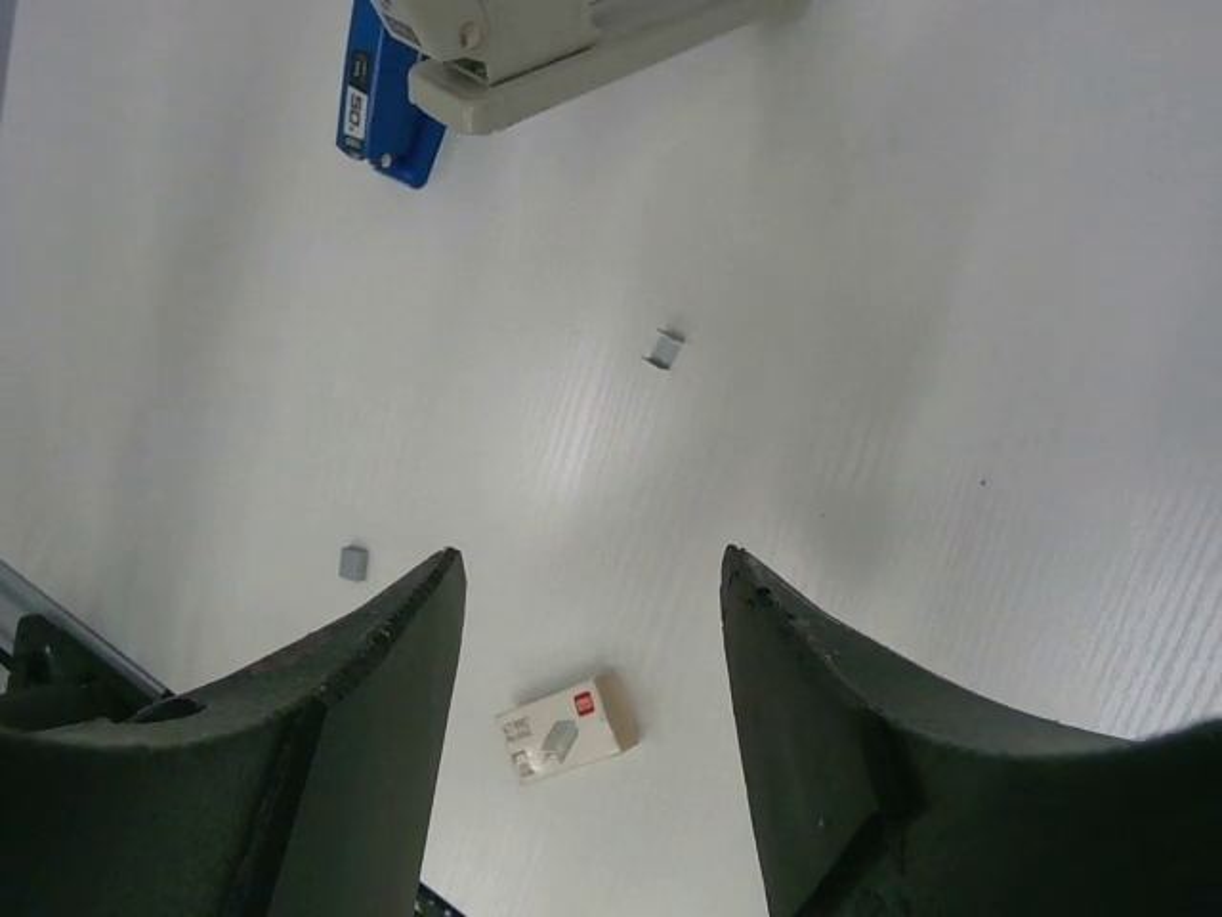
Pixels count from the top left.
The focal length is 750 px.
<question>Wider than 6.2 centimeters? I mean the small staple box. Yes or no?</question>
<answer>No.</answer>
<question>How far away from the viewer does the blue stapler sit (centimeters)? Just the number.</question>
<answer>32.4</answer>
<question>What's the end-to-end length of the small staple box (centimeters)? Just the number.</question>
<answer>5.5</answer>
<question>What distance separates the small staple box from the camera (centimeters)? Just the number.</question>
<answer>29.4</answer>
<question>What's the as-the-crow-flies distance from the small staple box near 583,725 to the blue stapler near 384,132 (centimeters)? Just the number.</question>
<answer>26.4</answer>
